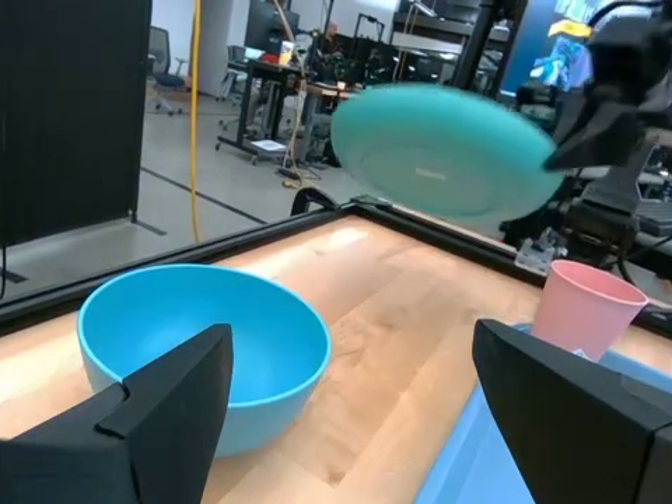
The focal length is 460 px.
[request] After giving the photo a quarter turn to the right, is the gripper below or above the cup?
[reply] above
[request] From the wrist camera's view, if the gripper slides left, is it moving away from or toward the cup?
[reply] away from
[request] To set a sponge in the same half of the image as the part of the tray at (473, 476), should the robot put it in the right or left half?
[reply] right
